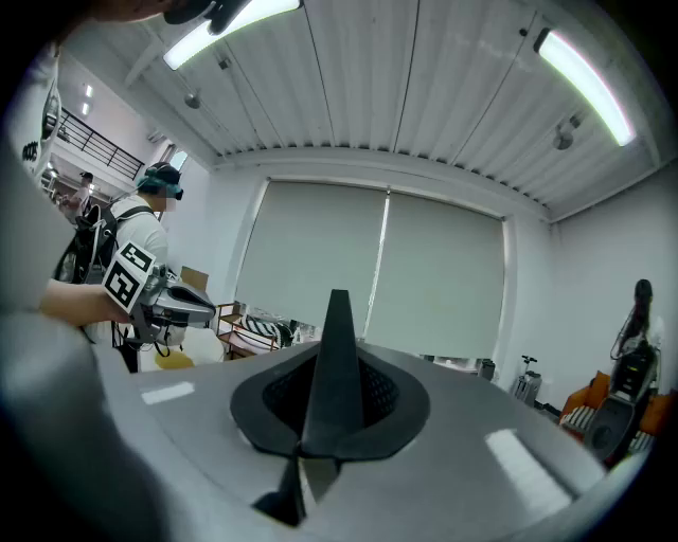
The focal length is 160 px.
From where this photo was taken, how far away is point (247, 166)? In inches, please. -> roughly 80.5 inches
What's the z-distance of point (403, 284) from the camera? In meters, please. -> roughly 1.698 meters
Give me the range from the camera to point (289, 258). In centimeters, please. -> roughly 192.0 centimeters
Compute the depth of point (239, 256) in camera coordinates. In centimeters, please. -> roughly 197.6 centimeters
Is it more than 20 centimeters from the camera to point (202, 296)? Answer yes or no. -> yes
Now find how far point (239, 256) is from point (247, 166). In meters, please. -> roughly 1.406 meters
